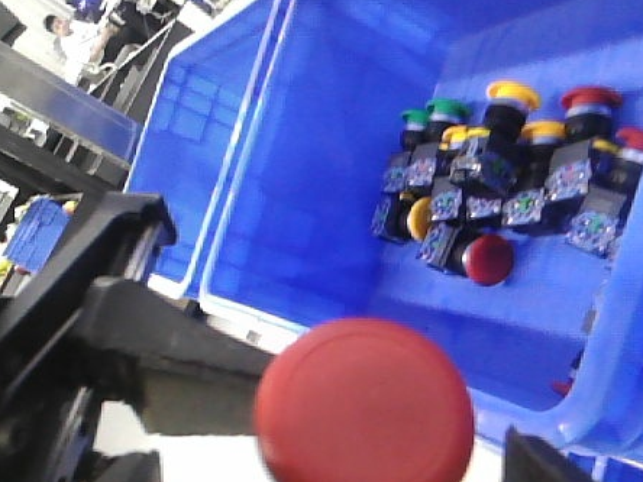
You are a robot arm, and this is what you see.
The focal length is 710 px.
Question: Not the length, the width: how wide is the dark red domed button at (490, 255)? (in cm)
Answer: 3.9

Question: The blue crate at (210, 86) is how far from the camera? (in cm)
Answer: 106.7

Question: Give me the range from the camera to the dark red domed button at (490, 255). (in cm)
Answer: 51.9

